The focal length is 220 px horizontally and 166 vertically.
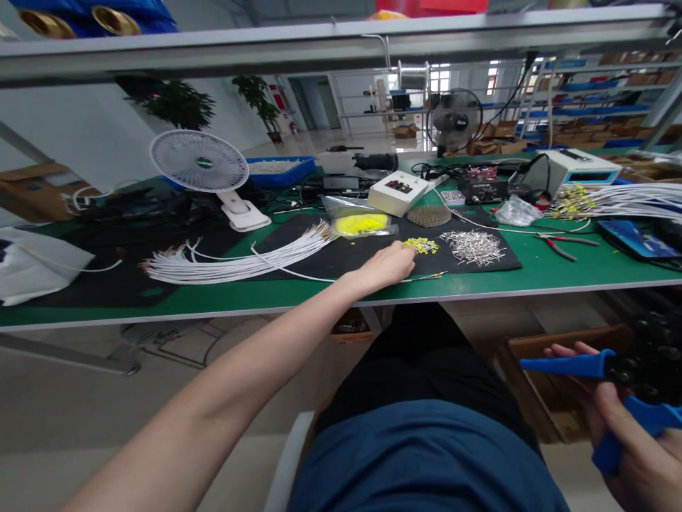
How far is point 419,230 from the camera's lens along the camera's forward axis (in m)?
0.55

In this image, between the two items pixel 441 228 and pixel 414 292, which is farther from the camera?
pixel 441 228

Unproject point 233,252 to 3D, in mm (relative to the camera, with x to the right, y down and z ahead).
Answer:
(-254, -13, 674)

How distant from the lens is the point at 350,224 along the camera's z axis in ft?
2.08

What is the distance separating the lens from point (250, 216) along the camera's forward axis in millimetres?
762

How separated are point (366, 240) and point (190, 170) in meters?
0.44

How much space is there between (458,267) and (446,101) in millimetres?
1503

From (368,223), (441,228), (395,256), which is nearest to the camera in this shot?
(395,256)

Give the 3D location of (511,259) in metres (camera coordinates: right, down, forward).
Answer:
(0.346, 0.009, 0.380)

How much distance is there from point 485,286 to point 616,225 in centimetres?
42.6

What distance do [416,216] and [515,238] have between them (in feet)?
0.87

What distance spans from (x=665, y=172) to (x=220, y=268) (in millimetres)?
1132

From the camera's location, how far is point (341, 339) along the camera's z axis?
3.589 feet

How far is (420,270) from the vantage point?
425 millimetres

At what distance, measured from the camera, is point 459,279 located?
37.8 centimetres

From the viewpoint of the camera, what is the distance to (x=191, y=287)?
0.56 metres

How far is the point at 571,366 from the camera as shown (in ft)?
0.56

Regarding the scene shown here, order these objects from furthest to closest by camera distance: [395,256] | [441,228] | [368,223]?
1. [368,223]
2. [441,228]
3. [395,256]

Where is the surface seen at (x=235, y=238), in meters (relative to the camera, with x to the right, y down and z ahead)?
(-0.272, -0.066, 0.737)

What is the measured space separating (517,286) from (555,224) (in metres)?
0.31

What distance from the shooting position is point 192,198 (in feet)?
2.64

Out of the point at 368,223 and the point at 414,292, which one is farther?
the point at 368,223
